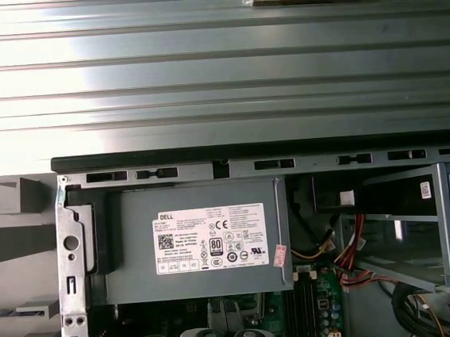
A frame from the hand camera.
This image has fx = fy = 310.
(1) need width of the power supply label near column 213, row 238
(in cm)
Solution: Around 4.2 centimetres, I'd say.
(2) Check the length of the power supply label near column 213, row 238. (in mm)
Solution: It's 77 millimetres long.
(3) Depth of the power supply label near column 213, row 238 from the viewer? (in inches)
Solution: The camera is 8.5 inches from the power supply label near column 213, row 238.
